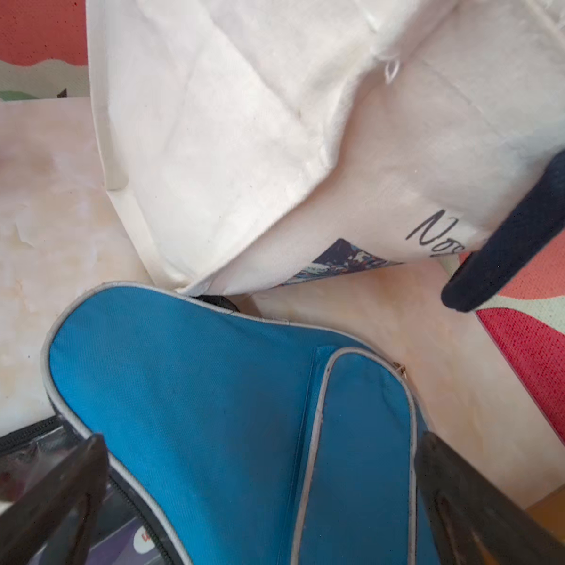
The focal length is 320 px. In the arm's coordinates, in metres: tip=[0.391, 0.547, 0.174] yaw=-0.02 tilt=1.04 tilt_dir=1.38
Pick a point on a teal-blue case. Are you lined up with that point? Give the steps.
Teal-blue case: pixel (220, 400)
Going straight down, the gripper lands at: (212, 466)
Gap right in the picture ≈ 0.003 m
Gap up in the picture ≈ 0.033 m
Picture right, in the arm's axes = (cos(yaw), sin(yaw)) = (cos(-0.02), sin(-0.02)) = (1.000, -0.020)
Picture up, in the arm's axes = (-sin(yaw), cos(yaw)) = (0.020, 1.000)
Move = gap right × picture right + gap up × picture up = 0.003 × (1.000, -0.020) + 0.033 × (0.020, 1.000) = (0.004, 0.033) m
Target = tip + move = (0.391, 0.547) + (0.004, 0.033) = (0.395, 0.580) m
Length of the move = √(0.004² + 0.033²) = 0.033 m
Lined up (within 0.02 m)? 0.033 ≥ 0.02, so no
